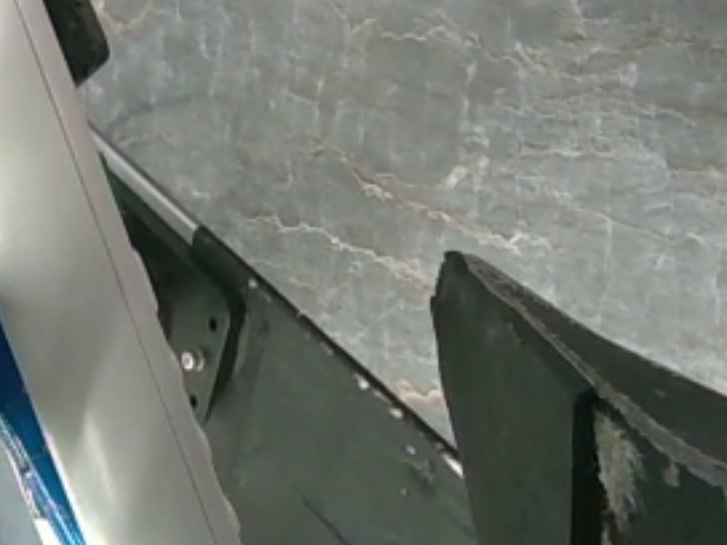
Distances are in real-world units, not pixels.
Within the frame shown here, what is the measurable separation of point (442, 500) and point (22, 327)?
0.266m

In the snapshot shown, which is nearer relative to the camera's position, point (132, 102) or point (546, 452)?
point (546, 452)

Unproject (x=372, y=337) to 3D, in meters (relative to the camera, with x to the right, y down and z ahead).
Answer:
(0.002, 0.023, 0.395)

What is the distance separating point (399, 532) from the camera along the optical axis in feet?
1.281

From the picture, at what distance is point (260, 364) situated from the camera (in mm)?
445

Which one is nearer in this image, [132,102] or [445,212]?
[445,212]

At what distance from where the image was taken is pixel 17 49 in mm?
118

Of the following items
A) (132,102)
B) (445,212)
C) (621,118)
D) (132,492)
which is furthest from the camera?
(132,102)

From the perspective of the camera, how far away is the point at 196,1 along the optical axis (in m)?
0.466

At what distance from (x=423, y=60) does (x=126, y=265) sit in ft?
0.823

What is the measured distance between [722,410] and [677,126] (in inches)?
8.32

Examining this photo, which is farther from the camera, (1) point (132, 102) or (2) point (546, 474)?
(1) point (132, 102)

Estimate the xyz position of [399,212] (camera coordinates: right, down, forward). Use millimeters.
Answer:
(12, -22, 379)

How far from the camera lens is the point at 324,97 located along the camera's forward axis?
403 millimetres

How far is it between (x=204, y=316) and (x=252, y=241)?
1.63 inches

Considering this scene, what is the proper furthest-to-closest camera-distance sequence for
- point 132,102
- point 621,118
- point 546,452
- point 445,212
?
point 132,102 > point 445,212 > point 621,118 > point 546,452

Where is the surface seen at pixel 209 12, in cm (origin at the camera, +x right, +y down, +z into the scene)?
(-6.9, -11.7, 45.7)

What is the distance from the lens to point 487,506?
0.130 metres

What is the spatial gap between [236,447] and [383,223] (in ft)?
0.446

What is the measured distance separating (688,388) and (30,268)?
0.073 m

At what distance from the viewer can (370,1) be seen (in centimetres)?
38.1

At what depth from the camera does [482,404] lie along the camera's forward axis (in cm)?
13.0

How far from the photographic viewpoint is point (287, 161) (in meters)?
0.424
